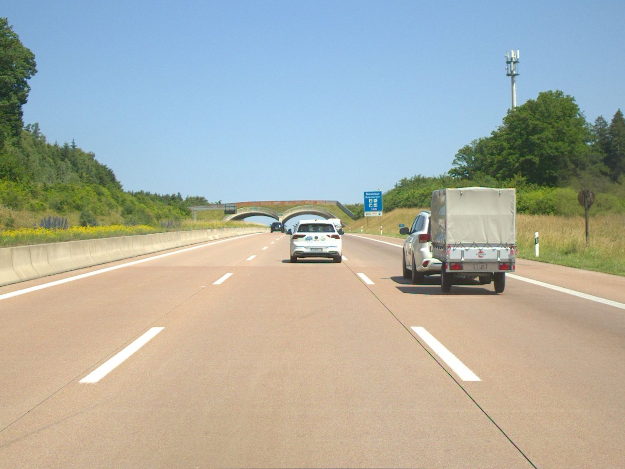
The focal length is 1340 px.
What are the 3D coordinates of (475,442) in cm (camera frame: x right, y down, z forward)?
(111, 141, 912)

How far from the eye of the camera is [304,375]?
1291 cm

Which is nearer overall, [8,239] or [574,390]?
[574,390]

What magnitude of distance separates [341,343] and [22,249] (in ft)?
54.6

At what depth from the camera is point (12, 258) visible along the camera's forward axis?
30041 mm

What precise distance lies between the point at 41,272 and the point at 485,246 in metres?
12.5

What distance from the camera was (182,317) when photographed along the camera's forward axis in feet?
65.5

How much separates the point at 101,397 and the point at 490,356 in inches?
196

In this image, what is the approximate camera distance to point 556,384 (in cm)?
1225

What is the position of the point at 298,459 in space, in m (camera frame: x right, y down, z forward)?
(-0.09, 1.41, 8.45)

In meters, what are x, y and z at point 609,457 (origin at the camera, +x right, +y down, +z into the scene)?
(1.91, 1.42, 8.61)

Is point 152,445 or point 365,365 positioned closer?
point 152,445

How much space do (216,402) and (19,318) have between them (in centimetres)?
941

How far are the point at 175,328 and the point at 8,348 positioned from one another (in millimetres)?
3263

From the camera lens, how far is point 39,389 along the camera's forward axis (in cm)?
1184

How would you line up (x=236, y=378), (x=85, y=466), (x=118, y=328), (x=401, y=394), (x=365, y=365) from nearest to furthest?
(x=85, y=466), (x=401, y=394), (x=236, y=378), (x=365, y=365), (x=118, y=328)

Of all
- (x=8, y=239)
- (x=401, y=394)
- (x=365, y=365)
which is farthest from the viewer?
(x=8, y=239)

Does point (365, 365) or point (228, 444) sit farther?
point (365, 365)

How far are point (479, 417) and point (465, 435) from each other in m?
0.93

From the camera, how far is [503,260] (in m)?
24.5

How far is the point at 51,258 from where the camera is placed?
34.4 meters

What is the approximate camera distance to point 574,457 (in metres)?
8.61

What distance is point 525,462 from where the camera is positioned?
329 inches
